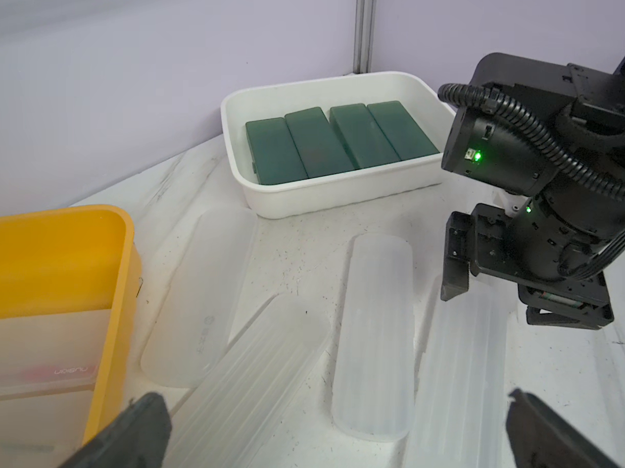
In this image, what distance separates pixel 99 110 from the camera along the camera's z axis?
501 millimetres

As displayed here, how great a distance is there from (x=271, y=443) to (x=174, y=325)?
150 millimetres

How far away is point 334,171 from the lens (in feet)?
1.644

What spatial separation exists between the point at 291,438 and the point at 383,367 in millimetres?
105

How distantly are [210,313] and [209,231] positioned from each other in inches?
4.58

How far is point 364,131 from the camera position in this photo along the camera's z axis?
1.859 feet

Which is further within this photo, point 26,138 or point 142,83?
point 142,83

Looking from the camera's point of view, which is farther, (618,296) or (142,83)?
(142,83)

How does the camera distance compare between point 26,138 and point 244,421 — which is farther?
point 26,138

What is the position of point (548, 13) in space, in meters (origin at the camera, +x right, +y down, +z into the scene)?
(0.373, -0.328, 0.497)

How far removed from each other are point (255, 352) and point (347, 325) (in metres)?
0.099

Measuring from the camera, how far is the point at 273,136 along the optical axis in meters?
0.561

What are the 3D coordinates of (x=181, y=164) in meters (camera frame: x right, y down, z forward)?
(-0.208, -0.105, 0.570)

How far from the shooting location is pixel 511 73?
18.1 cm

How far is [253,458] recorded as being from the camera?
1.007 feet

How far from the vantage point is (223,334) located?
1.234 feet

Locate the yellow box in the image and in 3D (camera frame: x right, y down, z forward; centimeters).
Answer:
(21, 229), at (-31.8, -0.6, 41.0)

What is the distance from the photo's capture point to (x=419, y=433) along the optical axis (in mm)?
311

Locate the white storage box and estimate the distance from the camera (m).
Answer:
(339,196), 0.464 m
